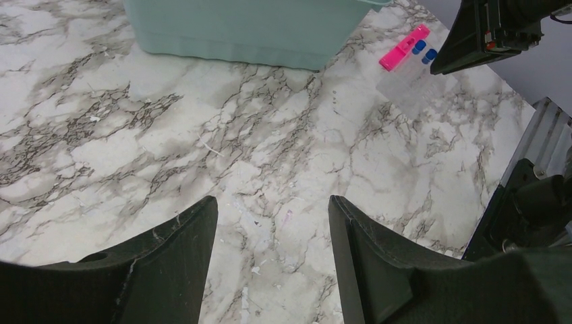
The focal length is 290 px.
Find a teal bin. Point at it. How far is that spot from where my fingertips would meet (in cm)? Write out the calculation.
Where the fingertips would meet: at (274, 202), depth ≈ 14.9 cm
Teal bin: at (284, 33), depth ≈ 33.7 cm
Forward = object depth − fingertip depth = 33.7 − 14.9 = 18.8 cm
Right of the fingertips ≈ 0.3 cm
Down from the fingertips ≈ -17.2 cm
Straight-line distance = √(forward² + right² + down²) = √(18.8² + 0.3² + (-17.2)²) = 25.5 cm
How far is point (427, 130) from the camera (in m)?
0.452
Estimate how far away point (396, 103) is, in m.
0.454
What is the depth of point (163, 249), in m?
0.082
